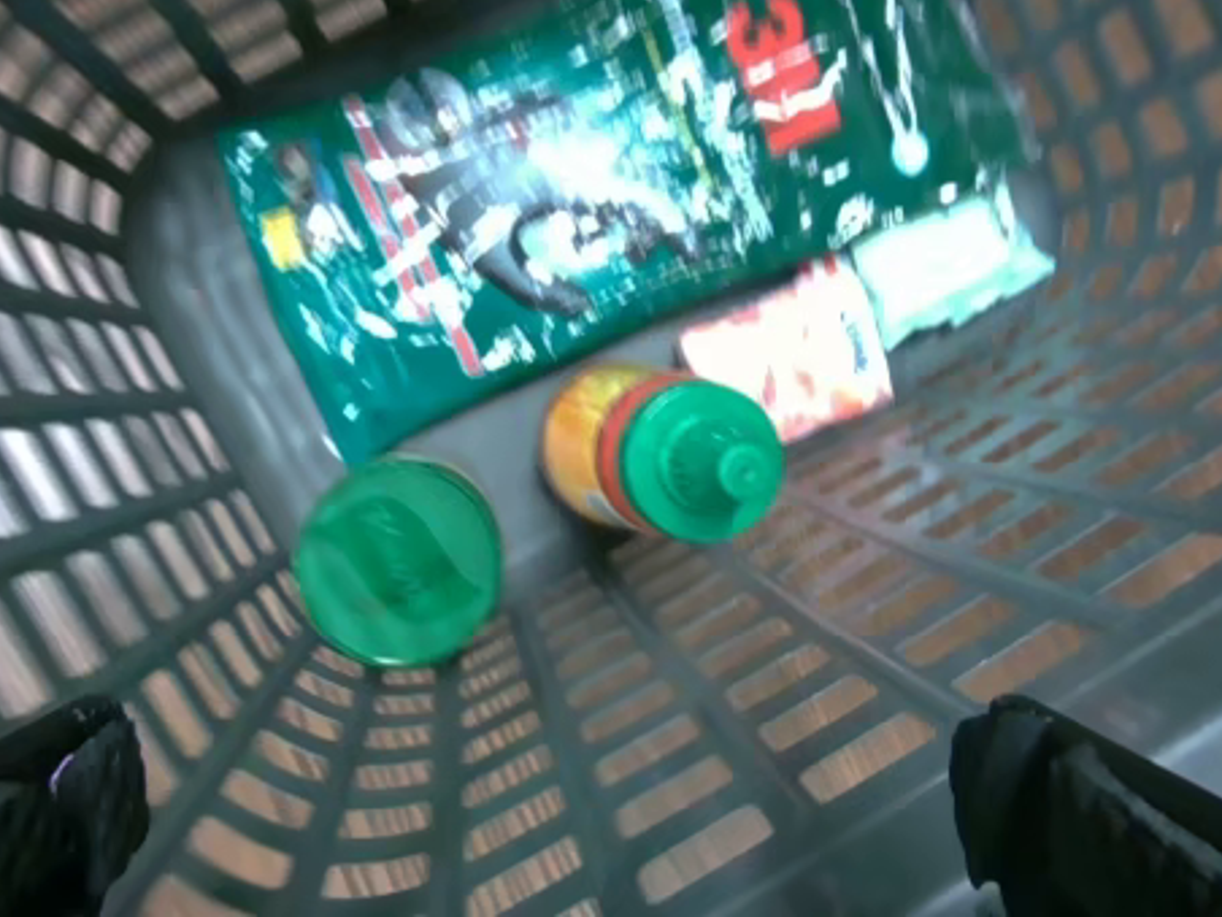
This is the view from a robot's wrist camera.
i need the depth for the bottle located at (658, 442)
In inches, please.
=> Somewhere near 9.4 inches.
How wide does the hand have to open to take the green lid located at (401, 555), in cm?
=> Around 6.5 centimetres, I'd say.
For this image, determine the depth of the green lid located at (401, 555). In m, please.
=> The green lid located at (401, 555) sits about 0.280 metres away.
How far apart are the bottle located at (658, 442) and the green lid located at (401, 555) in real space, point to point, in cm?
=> Best guess: 9.5 centimetres.
